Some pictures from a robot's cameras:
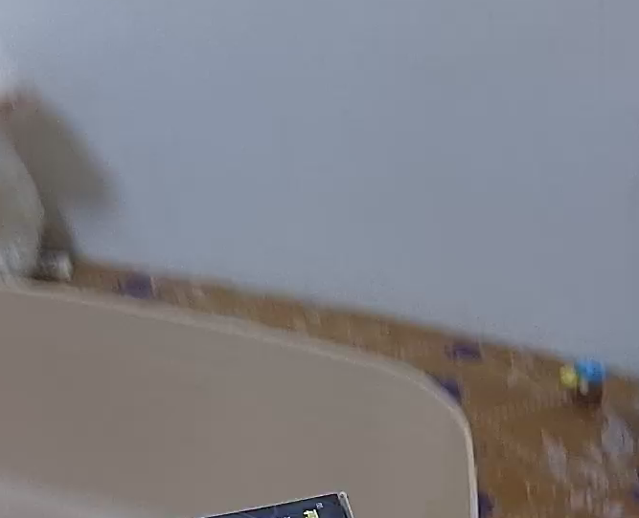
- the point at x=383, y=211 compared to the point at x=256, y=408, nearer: point at x=256, y=408
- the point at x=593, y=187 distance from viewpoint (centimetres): 46.4
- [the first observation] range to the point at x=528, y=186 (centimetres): 47.4
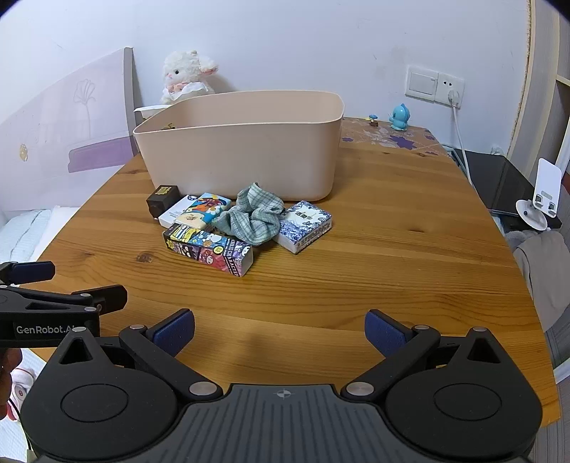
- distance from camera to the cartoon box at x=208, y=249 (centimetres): 27.1
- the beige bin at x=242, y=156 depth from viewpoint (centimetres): 30.4
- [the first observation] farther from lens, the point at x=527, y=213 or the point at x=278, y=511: point at x=527, y=213
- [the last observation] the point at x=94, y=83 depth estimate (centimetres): 56.5
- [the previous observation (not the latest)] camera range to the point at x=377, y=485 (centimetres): 26.3
